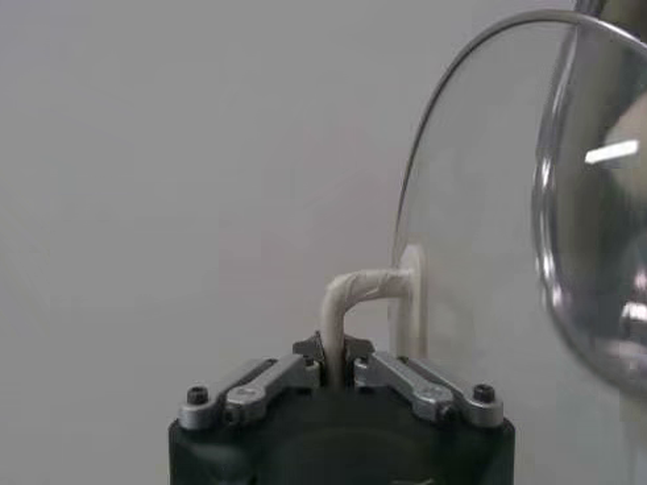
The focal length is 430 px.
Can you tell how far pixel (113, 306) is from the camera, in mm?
552
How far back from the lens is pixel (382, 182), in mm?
553
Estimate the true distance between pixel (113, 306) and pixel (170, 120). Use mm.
255
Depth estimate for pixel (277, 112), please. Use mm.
561
